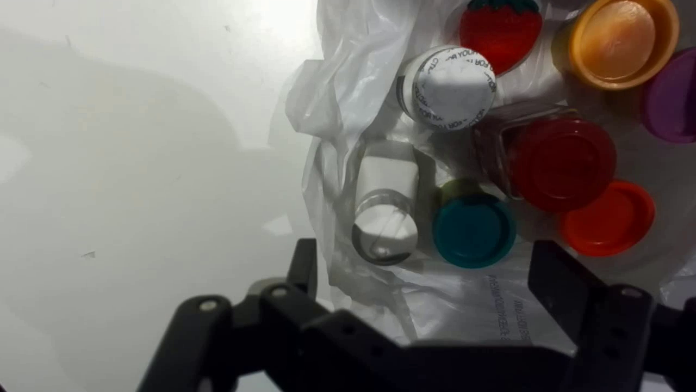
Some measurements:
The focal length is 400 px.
Can you tell me which is farther away, the orange-red lid or the white pill bottle at (454,90)? Answer in a sentence.
Answer:
Of the orange-red lid and the white pill bottle at (454,90), the more remote from the camera is the orange-red lid.
I'm curious how wide the teal-capped jar at (474,231) is. [inches] Answer in a sentence.
Answer:
The breadth of the teal-capped jar at (474,231) is about 2.0 inches.
i need the depth for the teal-capped jar at (474,231)
[inches] Answer in a sentence.
Answer:
Looking through the camera, the teal-capped jar at (474,231) is about 10.0 inches away.
Estimate the distance from the camera to the yellow-orange-capped jar at (617,43). [inches] Answer in a sentence.
Answer:
The z-distance from the camera to the yellow-orange-capped jar at (617,43) is 8.3 inches.
